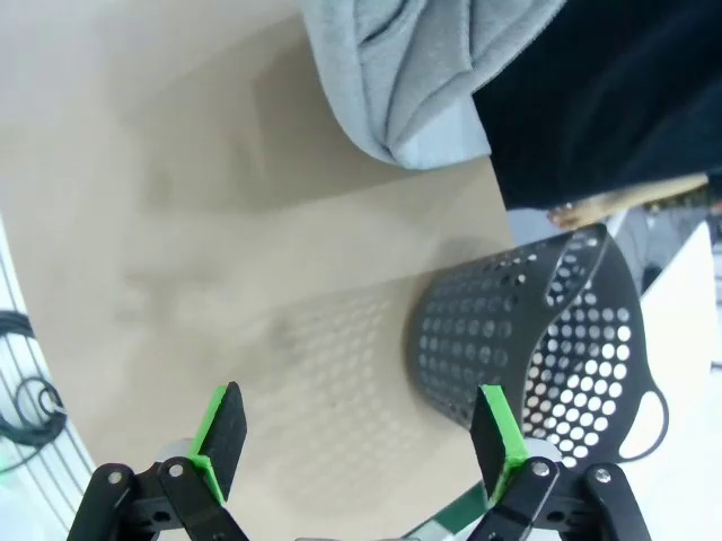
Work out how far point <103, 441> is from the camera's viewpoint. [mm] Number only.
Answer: 324
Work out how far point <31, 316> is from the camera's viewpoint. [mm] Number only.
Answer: 293
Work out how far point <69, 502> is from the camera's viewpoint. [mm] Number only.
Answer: 406
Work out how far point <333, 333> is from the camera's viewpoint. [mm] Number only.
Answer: 435
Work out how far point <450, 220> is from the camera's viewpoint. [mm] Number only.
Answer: 509
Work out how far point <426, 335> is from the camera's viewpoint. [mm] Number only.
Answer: 435
